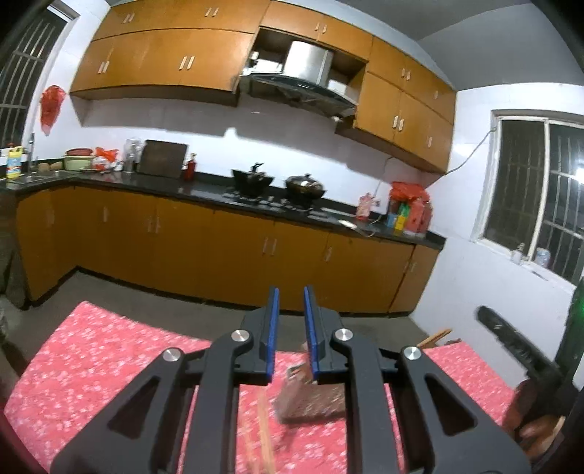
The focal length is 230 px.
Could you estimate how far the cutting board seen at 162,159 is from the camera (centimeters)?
153 centimeters
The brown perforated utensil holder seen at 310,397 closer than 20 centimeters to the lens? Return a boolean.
false
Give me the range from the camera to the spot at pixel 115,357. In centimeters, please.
27 centimeters
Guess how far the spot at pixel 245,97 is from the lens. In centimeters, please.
157 centimeters
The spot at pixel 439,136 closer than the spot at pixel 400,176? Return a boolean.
true
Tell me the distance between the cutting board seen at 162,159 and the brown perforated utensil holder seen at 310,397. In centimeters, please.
188 centimeters
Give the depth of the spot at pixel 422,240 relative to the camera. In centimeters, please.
170 centimeters
